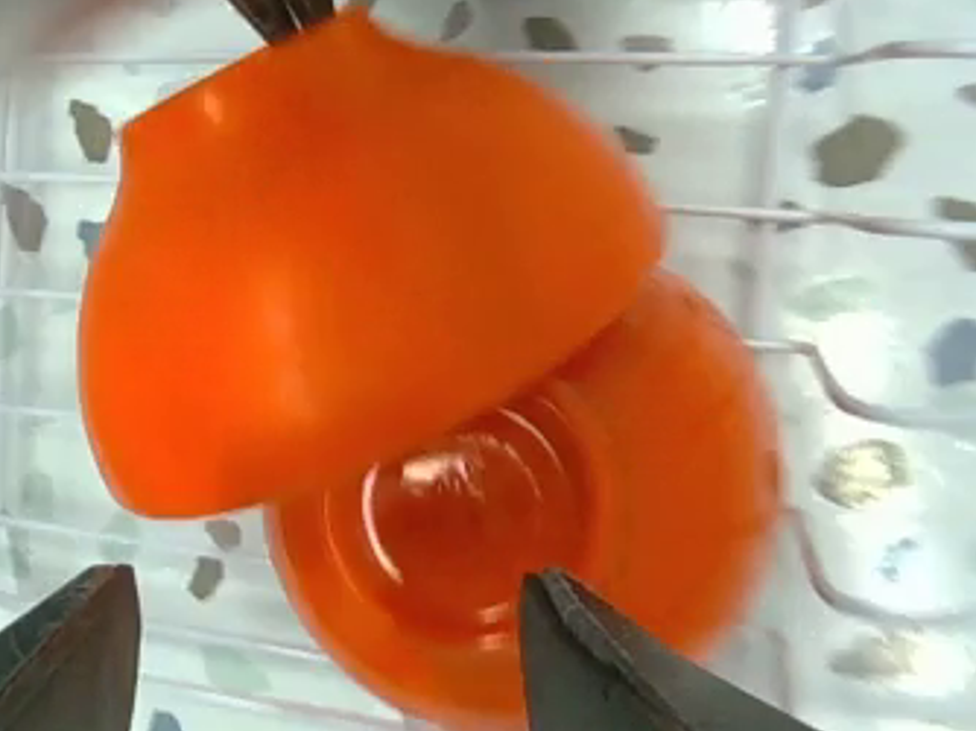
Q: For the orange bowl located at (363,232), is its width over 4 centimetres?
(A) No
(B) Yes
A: (B)
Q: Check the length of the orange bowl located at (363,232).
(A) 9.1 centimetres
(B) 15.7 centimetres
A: (A)
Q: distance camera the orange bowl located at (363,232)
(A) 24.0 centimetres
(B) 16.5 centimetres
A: (B)
